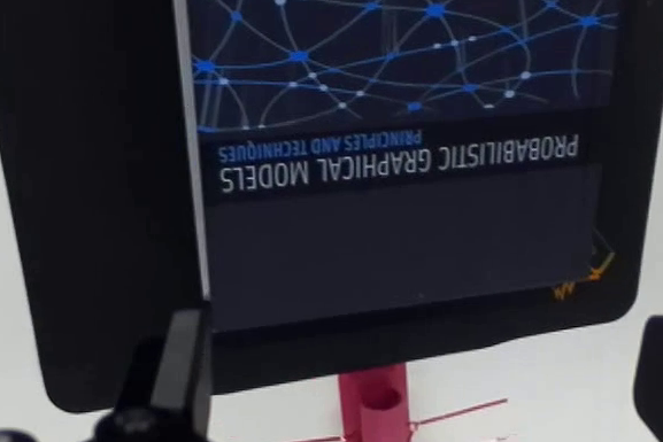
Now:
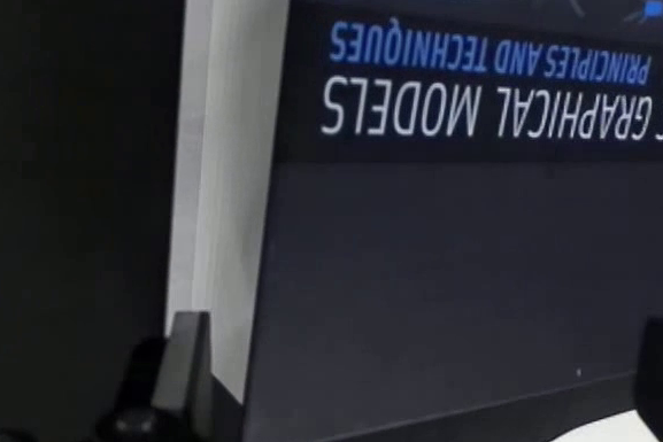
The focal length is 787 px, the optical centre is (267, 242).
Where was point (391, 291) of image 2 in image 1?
[277, 256]
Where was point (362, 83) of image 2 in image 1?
[239, 169]
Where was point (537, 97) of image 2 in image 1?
[344, 160]
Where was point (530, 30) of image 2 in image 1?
[329, 132]
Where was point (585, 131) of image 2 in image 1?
[383, 171]
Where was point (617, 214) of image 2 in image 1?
[422, 210]
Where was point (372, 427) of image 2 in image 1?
[282, 320]
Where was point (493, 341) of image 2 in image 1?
[349, 279]
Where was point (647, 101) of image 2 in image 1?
[425, 151]
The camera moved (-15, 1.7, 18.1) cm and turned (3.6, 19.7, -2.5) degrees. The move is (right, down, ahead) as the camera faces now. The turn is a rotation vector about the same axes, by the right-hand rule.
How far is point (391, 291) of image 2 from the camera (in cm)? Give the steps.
Match in image 1: (277, 256)
Lens distortion: small
Without the rotation = (277, 256) rotated by (-3.6, -19.7, 2.5) degrees = (-6, 303)
Shift in x = -6 - 391 = -397 px
Pixels from centre = -6 - 267 = -273 px
Depth = (focal length · move right - pixels from centre · move ahead) / shift = (787 · (-15) - (-273) · 18.1) / (-397) = (-11805 - (-4941.3)) / (-397) = -6863.7 / (-397) = 17.3 cm
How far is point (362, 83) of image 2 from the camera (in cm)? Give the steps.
Match in image 1: (239, 169)
Lens distortion: small
Without the rotation = (239, 169) rotated by (-3.6, -19.7, 2.5) degrees = (-44, 208)
Shift in x = -44 - 362 = -406 px
Pixels from centre = -44 - 267 = -311 px
Depth = (focal length · move right - pixels from centre · move ahead) / shift = (787 · (-15) - (-311) · 18.1) / (-406) = (-11805 - (-5629.1)) / (-406) = -6175.9 / (-406) = 15.2 cm
